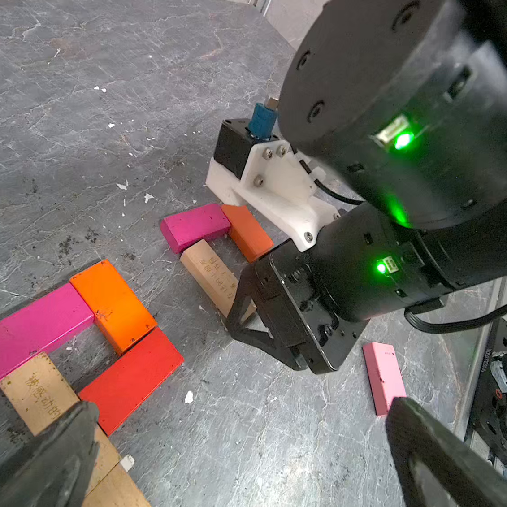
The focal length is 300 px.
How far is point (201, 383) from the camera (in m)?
0.22
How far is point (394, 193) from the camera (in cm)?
10.0
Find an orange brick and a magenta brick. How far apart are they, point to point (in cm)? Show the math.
Orange brick: pixel (123, 319), depth ~ 20.1 cm
Magenta brick: pixel (40, 327), depth ~ 17.9 cm
Difference in the image plane ~ 4.1 cm
Depth difference = 20.1 - 17.9 = 2.2 cm
Straight-line distance = sqrt(difference in the image plane**2 + depth difference**2) = sqrt(4.1**2 + 2.2**2) = 4.7 cm
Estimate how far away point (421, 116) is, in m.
0.08
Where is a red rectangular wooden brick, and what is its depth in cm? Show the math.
Position in the image: (123, 386)
Edge pixels: (115, 361), (147, 397)
Apparent span = sqrt((147 - 115)**2 + (397 - 361)**2) = 48 px
True span ~ 2.8 cm
Distance = focal length * true span / apparent span = 300 * 2.8 / 48 = 17.5 cm
